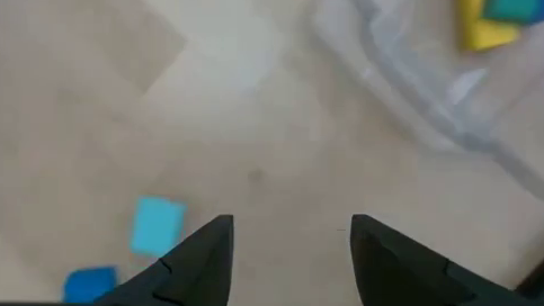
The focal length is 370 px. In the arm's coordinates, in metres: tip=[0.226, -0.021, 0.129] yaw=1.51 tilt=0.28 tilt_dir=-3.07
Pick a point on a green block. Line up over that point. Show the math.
Green block: pixel (501, 1)
Where the gripper would land: (283, 175)
Gap right in the image: about 0.129 m
Gap up in the image: about 0.107 m
Image right, in the arm's axes = (cos(yaw), sin(yaw)) = (cos(1.51), sin(1.51)) = (0.061, 0.998)
Image up, in the arm's axes = (-sin(yaw), cos(yaw)) = (-0.998, 0.061)
Move = gap right * image right + gap up * image up = 0.129 * (0.061, 0.998) + 0.107 * (-0.998, 0.061) = (-0.099, 0.135) m
New position = tip + move = (0.226, -0.021) + (-0.099, 0.135) = (0.127, 0.114) m
Length of the move = sqrt((-0.099)^2 + 0.135^2) = 0.167 m
Already lined up (within 0.02 m)? 0.167 >= 0.02, so no
